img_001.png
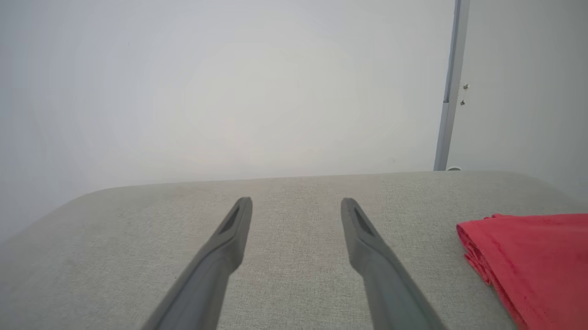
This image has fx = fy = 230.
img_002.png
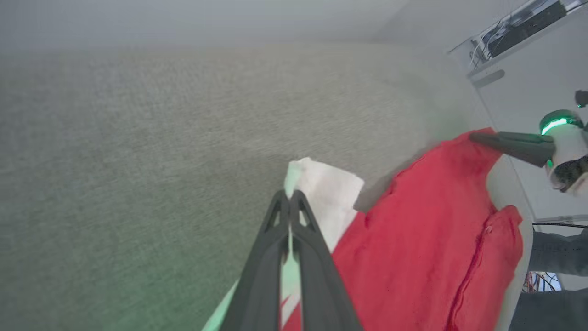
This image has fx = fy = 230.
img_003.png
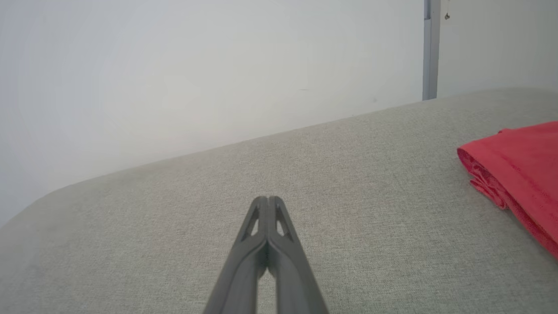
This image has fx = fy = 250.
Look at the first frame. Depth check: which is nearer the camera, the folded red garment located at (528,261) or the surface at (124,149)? the folded red garment located at (528,261)
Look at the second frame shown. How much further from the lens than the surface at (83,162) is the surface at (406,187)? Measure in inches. 4.4 inches
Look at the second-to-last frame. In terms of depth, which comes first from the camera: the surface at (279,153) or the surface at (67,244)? the surface at (67,244)
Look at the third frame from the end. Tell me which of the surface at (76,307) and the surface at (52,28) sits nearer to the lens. the surface at (76,307)
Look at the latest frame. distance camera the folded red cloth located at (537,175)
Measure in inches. 7.7 inches
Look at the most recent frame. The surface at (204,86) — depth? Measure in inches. 21.2 inches
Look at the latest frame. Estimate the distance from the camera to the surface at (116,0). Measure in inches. 16.9 inches
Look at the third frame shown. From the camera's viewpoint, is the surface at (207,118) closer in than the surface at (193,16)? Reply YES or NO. NO
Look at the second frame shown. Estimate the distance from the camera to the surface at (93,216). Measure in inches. 4.9 inches
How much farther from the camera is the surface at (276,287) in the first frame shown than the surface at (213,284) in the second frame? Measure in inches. 4.0 inches
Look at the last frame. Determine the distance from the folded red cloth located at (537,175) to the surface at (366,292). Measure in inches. 6.4 inches
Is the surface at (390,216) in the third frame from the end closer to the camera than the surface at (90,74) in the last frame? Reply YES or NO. YES
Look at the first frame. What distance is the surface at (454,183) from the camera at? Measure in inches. 14.8 inches
